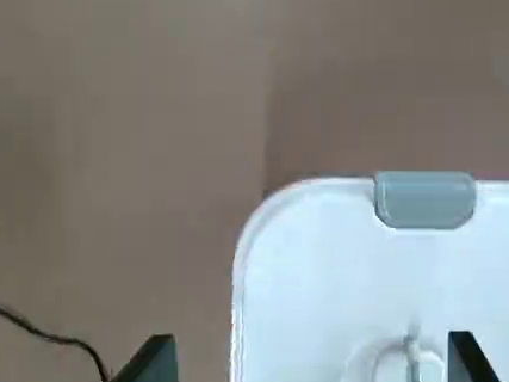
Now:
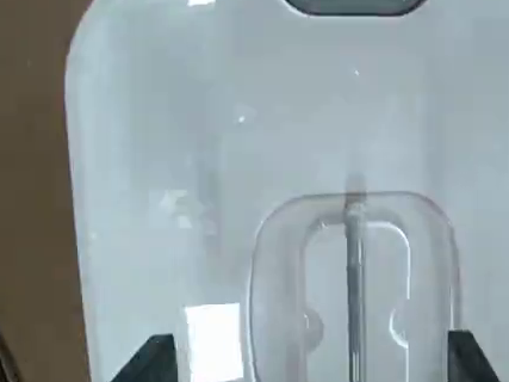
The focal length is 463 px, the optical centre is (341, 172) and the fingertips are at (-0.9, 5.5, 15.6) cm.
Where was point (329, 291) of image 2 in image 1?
out of view
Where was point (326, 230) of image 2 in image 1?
[392, 358]
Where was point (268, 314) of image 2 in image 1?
out of view
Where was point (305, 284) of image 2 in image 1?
out of view
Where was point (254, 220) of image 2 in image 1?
[347, 351]
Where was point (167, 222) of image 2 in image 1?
[293, 354]
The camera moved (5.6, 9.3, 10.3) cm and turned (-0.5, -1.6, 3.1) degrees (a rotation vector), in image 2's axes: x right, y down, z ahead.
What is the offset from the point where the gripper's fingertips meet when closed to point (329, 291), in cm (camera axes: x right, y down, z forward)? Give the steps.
Same point in image 1: out of view, so can't triangulate
Estimated depth ≈ 21.0 cm
Right of the camera = (x - centre x) * depth / focal length = (329 - 341) * 21.0 / 463 = -0.5 cm
Down from the camera = (y - centre y) * depth / focal length = (291 - 172) * 21.0 / 463 = 5.4 cm
From the fingertips = (right, down, depth) - fingertips = (-0.5, 5.4, 21.0) - (-0.9, 5.5, 15.6) = (0.4, -0.1, 5.4) cm
Between the fingers? no
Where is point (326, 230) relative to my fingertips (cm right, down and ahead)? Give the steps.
Same point in image 1: (392, 358)
Lens distortion: small
Without the rotation = (392, 358) rotated by (0.5, 1.6, -3.1) degrees = (415, 351)
Shift in y = 351 - 230 = 121 px
Pixels from centre = 351 - 172 = 179 px
Depth = (focal length * move down - pixels from centre * move ahead) / shift = (463 * 9.3 - 179 * 10.3) / 121 = (4305.9 - 1843.7) / 121 = 2462.2 / 121 = 20.3 cm
Right of the camera = (x - centre x) * depth / focal length = (326 - 341) * 20.3 / 463 = -0.7 cm
Down from the camera = (y - centre y) * depth / focal length = (230 - 172) * 20.3 / 463 = 2.5 cm
From the fingertips = (right, down, depth) - fingertips = (-0.7, 2.5, 20.3) - (-0.9, 5.5, 15.6) = (0.2, -3.0, 4.7) cm
Between the fingers? no
